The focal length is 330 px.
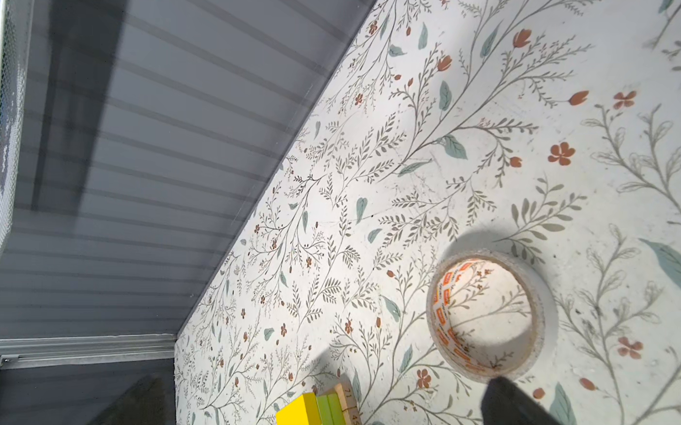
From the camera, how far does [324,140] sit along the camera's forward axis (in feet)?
1.59

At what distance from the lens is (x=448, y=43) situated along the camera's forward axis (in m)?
0.34

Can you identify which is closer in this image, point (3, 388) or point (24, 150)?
point (24, 150)

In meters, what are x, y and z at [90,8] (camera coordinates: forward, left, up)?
(0.362, 0.292, 0.223)

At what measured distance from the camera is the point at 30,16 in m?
0.32

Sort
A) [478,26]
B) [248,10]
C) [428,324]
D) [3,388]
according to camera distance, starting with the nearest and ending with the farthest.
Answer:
[428,324], [478,26], [248,10], [3,388]

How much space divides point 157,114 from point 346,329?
39.8 cm

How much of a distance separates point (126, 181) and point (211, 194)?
141 mm

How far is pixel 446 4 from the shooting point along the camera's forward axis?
35.3 centimetres

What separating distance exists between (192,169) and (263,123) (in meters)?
0.15

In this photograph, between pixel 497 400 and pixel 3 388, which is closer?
pixel 497 400

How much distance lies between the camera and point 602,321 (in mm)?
216

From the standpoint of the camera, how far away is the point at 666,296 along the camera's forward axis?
0.646ft

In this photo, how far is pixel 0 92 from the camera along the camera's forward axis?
0.911ft

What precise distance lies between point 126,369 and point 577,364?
3.221ft

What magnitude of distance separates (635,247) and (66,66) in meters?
0.59

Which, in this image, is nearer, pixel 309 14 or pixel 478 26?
pixel 478 26

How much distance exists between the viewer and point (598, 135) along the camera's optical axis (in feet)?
0.77

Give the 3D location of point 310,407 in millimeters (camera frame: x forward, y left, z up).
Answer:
(332, 31, -186)

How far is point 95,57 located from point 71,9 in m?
0.05

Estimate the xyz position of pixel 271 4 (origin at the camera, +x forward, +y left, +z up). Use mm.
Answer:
(430, 93, 262)

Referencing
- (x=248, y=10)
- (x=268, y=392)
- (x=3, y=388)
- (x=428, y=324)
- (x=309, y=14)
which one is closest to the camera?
(x=428, y=324)

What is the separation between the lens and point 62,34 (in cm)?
36.9
